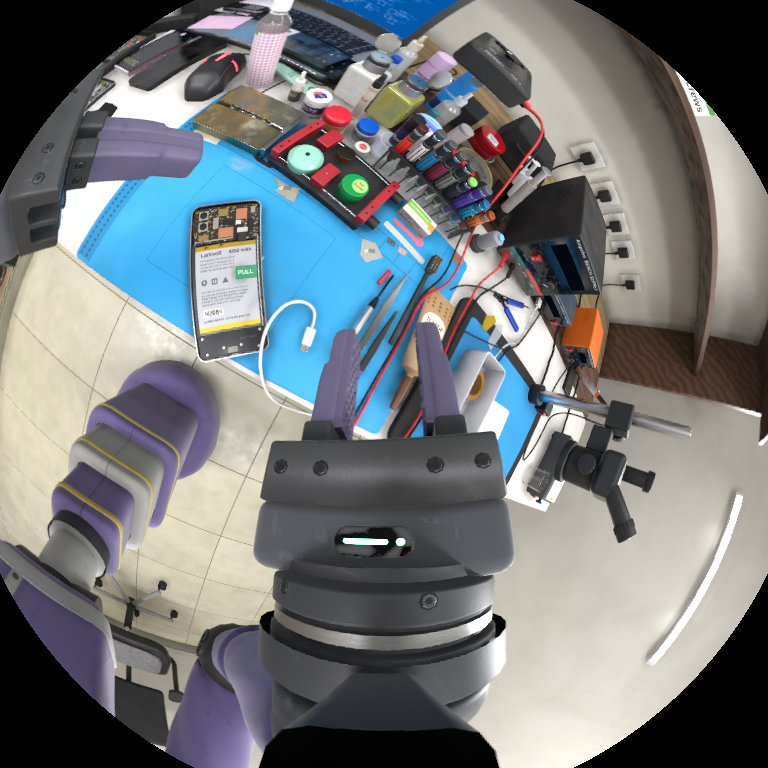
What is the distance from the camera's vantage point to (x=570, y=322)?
0.450 metres

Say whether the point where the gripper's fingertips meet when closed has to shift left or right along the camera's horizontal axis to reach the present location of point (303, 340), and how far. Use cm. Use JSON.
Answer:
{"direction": "left", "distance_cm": 8.5}

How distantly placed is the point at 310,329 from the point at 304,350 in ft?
0.075

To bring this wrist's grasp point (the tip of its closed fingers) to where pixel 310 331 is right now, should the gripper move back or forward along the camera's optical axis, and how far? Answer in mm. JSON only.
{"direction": "forward", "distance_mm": 129}

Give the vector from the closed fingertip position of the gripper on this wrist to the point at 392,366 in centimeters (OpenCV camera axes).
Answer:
(0.9, 0.2, 19.1)

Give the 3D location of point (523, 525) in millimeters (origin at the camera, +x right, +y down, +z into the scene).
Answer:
(819, 830, 1204)

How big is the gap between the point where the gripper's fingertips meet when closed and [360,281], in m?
0.179

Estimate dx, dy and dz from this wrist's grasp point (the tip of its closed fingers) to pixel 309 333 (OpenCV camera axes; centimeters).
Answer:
(-7.9, -2.9, 12.9)

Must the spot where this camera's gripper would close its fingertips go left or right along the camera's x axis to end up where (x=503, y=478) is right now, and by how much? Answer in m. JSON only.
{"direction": "right", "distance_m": 0.030}

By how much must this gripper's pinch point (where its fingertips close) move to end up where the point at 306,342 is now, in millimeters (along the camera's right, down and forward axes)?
(-82, -20, 129)

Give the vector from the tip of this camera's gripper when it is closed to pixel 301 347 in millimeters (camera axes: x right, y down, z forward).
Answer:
(-87, -15, 129)

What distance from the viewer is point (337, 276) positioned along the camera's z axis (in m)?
0.265

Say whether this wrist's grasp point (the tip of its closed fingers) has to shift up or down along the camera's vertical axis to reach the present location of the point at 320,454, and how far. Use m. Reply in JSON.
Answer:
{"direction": "down", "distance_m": 0.044}

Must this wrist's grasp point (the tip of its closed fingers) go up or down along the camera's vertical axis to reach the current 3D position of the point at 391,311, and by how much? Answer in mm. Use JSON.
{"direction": "up", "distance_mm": 65}

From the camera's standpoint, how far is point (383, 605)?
0.115 ft

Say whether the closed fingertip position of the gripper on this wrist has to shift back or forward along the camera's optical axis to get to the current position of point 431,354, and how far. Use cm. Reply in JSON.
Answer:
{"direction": "back", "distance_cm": 2.4}

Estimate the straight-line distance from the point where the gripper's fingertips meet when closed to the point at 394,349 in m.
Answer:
0.186

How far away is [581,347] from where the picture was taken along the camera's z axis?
1.627 feet
